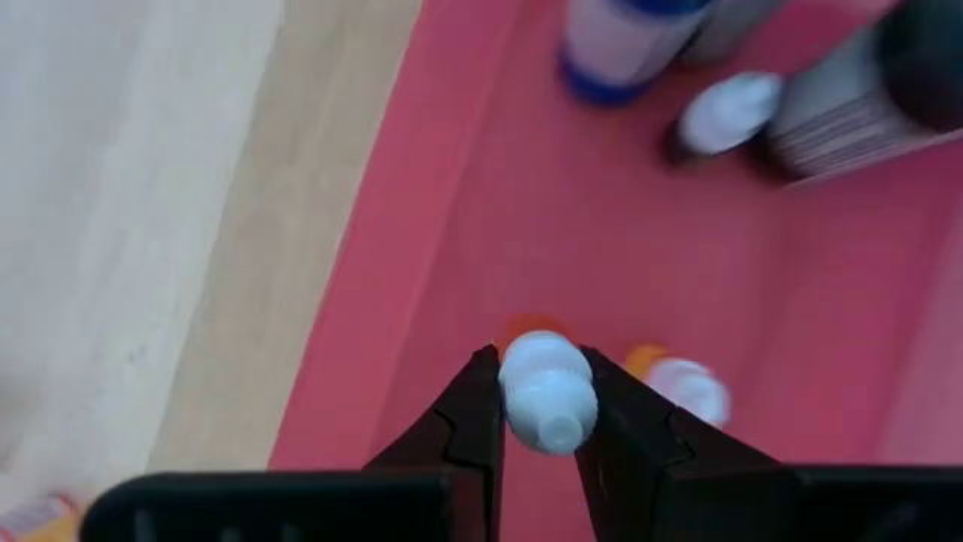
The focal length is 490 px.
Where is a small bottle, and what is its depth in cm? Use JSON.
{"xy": [626, 35], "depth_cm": 12.6}
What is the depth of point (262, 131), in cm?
18.0
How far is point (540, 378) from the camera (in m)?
0.079
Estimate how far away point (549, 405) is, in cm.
7.5
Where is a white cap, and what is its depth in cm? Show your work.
Pixel: (546, 371)
Edge pixels: (506, 401), (590, 384)
Size in pixels = sqrt((590 - 506)^2 + (401 - 384)^2) = 86 px
Actual size ≈ 1.4 cm
Distance from the camera = focal length * actual size / size in pixels = 490 * 1.4 / 86 = 8.0 cm
